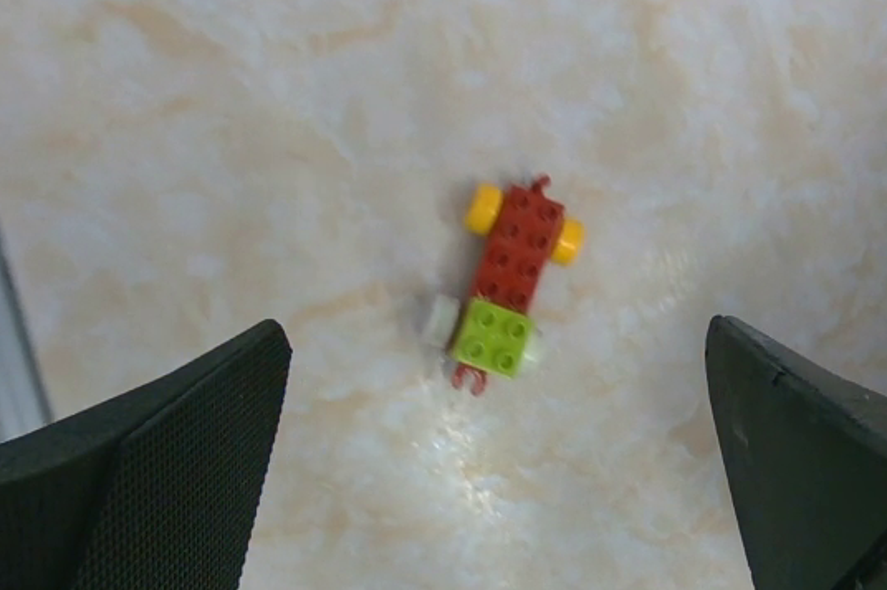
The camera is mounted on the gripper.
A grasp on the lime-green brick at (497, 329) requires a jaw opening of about 3 cm.
